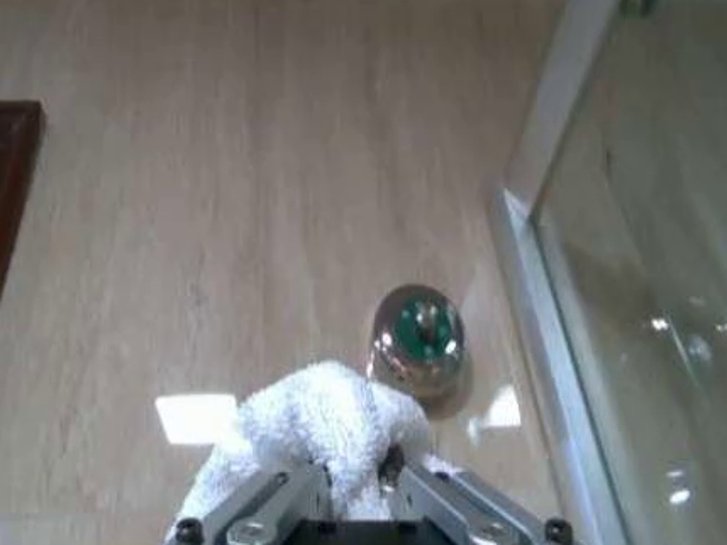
distance from the spot at pixel (258, 491) to the round chrome wall fitting at (417, 332)	0.254 meters.
deeper of the spot at pixel (258, 491) and the round chrome wall fitting at (417, 332)	The round chrome wall fitting at (417, 332).
the spot at pixel (493, 374)–the spot at pixel (363, 483) distance	0.261 meters.
nearest pick (the spot at pixel (493, 374), the spot at pixel (36, 511))	The spot at pixel (36, 511).
estimated depth of the spot at pixel (38, 403)	0.368 meters.
camera range to the spot at pixel (227, 535)	0.128 meters.
